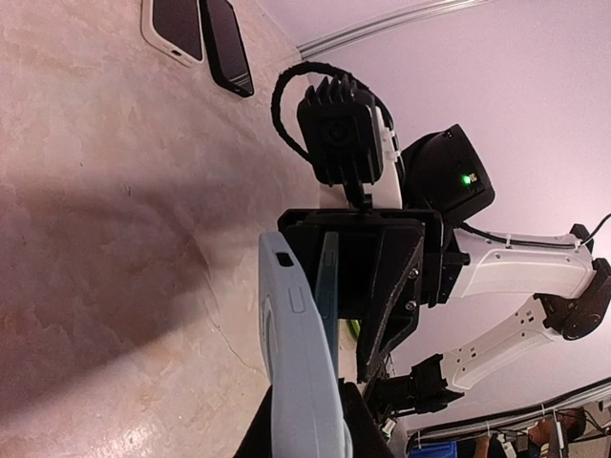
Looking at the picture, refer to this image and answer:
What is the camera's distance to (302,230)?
0.176 metres

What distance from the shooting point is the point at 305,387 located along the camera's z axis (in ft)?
0.207

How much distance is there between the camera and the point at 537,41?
0.597m

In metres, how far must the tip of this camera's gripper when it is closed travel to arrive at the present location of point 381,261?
0.078

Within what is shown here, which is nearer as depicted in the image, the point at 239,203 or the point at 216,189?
the point at 216,189

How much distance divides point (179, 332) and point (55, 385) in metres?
0.091

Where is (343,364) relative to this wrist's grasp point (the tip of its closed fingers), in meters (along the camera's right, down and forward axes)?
(0.050, 0.138, 0.354)

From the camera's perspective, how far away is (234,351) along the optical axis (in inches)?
9.49

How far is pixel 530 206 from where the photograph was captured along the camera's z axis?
632mm

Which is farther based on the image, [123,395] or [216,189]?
[216,189]

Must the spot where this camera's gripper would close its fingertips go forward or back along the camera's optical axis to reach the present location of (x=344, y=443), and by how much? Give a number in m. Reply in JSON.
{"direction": "back", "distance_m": 0.040}

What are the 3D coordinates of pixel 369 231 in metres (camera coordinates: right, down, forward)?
(0.033, 0.001, 0.172)

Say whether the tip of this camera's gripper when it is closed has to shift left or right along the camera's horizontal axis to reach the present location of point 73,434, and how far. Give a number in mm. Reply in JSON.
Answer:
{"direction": "left", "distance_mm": 107}

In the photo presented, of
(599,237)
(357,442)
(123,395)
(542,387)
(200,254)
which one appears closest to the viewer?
(357,442)

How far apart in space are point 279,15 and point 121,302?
67.8cm

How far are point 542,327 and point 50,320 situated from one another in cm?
52.3

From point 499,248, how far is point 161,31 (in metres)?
0.353

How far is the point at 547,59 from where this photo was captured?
592 mm

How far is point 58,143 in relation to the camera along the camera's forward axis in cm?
14.2

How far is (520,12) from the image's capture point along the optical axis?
60.5 centimetres

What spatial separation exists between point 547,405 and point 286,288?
34.38 inches

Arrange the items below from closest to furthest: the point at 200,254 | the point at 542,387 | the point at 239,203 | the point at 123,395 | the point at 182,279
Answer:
the point at 123,395
the point at 182,279
the point at 200,254
the point at 239,203
the point at 542,387

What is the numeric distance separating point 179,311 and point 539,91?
0.833 meters

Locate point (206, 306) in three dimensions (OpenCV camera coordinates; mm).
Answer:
(-71, 55, 228)

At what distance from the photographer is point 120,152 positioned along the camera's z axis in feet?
0.609

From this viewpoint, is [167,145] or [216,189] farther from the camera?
[216,189]

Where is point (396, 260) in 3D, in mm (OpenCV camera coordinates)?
(42, 15, 154)
